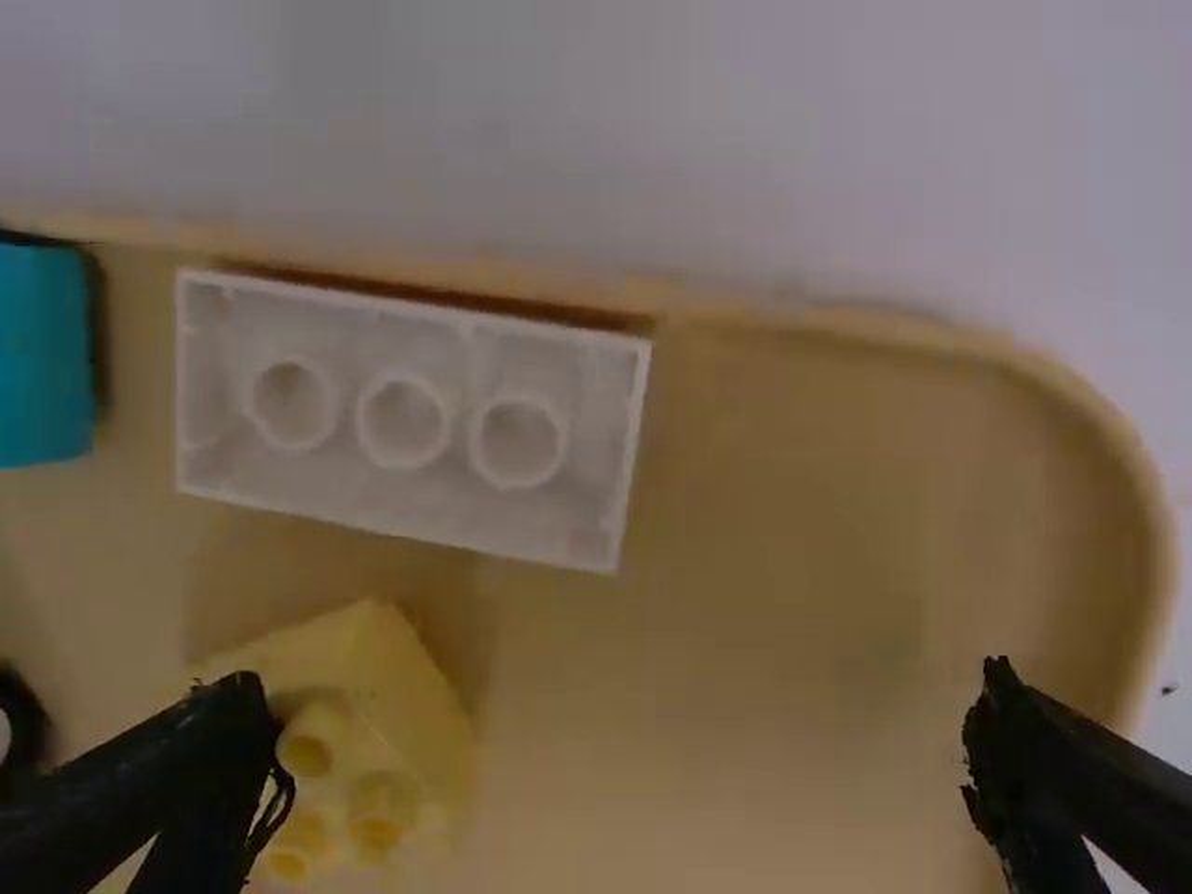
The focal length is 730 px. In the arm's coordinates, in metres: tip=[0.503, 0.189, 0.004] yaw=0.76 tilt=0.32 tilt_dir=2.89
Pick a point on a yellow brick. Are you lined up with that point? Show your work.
Yellow brick: at (403, 757)
Going straight down, the gripper lands at: (636, 653)
Offset right in the image ~ -0.030 m
Offset up in the image ~ -0.009 m
Image right, in the arm's axes = (cos(yaw), sin(yaw)) = (cos(0.76), sin(0.76)) = (0.725, 0.689)
Image up, in the arm's axes = (-sin(yaw), cos(yaw)) = (-0.689, 0.725)
Move = offset right * image right + offset up * image up = -0.030 * (0.725, 0.689) + (-0.009) * (-0.689, 0.725) = (-0.016, -0.027) m
New position = tip + move = (0.503, 0.189) + (-0.016, -0.027) = (0.487, 0.162) m
Distance to move = sqrt((-0.016)**2 + (-0.027)**2) = 0.031 m
Lined up (within 0.02 m)? 0.031 >= 0.02, so no
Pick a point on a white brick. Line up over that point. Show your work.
White brick: at (403, 416)
Going straight down, the gripper lands at: (636, 653)
Offset right in the image ~ -0.029 m
Offset up in the image ~ 0.039 m
Image right, in the arm's axes = (cos(yaw), sin(yaw)) = (cos(0.76), sin(0.76)) = (0.725, 0.689)
Image up, in the arm's axes = (-sin(yaw), cos(yaw)) = (-0.689, 0.725)
Move = offset right * image right + offset up * image up = -0.029 * (0.725, 0.689) + 0.039 * (-0.689, 0.725) = (-0.048, 0.008) m
New position = tip + move = (0.503, 0.189) + (-0.048, 0.008) = (0.455, 0.197) m
Distance to move = sqrt((-0.048)**2 + 0.008**2) = 0.049 m
Lined up before the move (within 0.02 m)? 0.049 >= 0.02, so no
